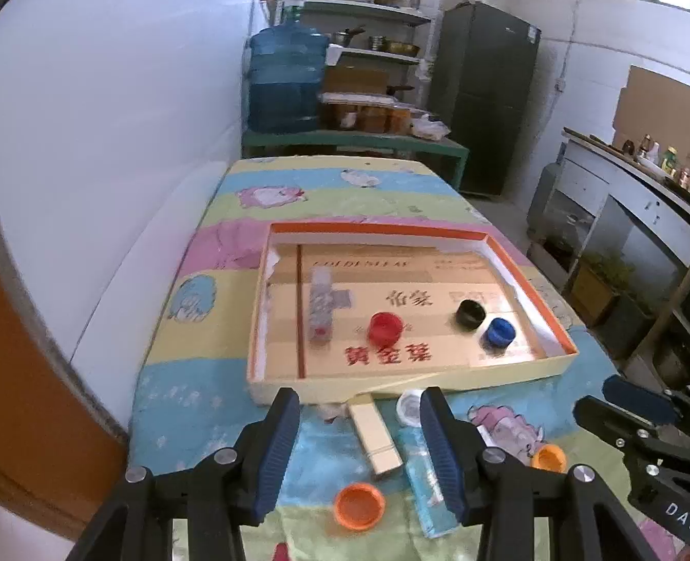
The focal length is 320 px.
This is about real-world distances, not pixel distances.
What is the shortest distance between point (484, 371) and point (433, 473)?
0.300 feet

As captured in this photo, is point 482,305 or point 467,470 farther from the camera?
point 482,305

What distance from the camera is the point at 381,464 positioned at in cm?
17.4

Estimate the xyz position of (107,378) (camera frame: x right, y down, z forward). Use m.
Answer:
(-0.179, 0.067, 0.177)

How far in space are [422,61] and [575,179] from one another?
1.252m

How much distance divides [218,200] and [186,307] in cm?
28.7

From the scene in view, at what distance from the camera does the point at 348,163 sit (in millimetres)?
725

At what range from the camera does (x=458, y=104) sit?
1754 millimetres

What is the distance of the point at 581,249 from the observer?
114.8 centimetres

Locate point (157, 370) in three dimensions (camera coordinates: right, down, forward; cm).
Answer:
(-16.3, 7.2, 22.9)

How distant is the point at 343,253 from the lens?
38.9cm

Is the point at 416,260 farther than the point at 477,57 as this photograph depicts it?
No

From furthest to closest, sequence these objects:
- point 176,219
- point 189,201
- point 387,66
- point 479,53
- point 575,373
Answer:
point 387,66 → point 479,53 → point 189,201 → point 176,219 → point 575,373

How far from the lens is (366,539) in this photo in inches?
5.66

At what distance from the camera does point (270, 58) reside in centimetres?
81.8

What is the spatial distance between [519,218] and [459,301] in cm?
209.2

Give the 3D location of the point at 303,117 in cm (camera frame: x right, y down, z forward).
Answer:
(-14.6, -55.4, 96.2)

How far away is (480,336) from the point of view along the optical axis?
0.292 meters

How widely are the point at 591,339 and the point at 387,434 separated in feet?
1.012

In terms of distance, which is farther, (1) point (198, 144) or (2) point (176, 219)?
(1) point (198, 144)

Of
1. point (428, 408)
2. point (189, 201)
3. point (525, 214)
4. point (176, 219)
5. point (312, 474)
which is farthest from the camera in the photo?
point (525, 214)

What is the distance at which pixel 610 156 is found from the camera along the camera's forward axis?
884 mm

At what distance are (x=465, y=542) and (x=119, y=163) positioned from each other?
1.270ft
